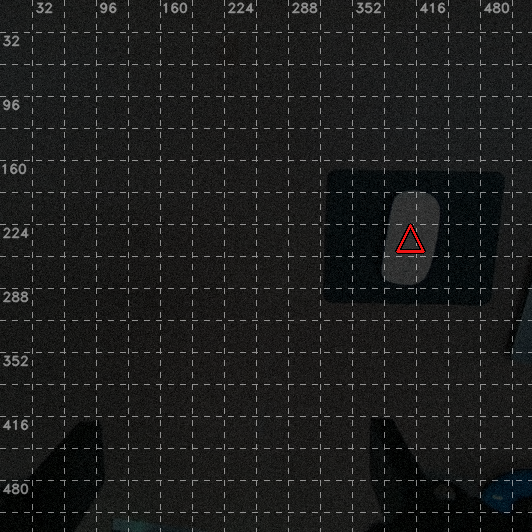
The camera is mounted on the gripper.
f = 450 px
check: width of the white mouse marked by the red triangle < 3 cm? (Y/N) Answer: N
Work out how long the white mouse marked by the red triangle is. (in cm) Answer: 11.3
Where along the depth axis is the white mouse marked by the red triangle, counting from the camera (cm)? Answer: 53.5
